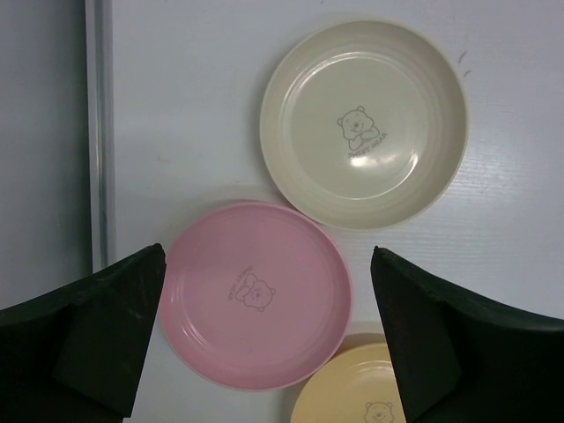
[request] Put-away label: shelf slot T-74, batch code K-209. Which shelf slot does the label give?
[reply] The label gives shelf slot T-74.
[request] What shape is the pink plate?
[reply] Round
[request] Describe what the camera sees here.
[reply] Three plates in cream, pink and pale yellow lie on a white surface, each with a small bear drawing. The pale yellow one is partly cut off at the bottom of the view. Two dark gripper fingers reach in from the lower left and lower right.
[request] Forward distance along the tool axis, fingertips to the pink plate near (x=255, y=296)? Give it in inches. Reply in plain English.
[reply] Looks like 3.4 inches.
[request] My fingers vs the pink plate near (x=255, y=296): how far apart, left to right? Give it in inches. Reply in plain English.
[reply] Something like 1.0 inches to the left.
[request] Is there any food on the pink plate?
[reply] No, it's empty.
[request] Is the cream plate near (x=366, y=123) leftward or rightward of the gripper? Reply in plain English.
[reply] I'm going with right.
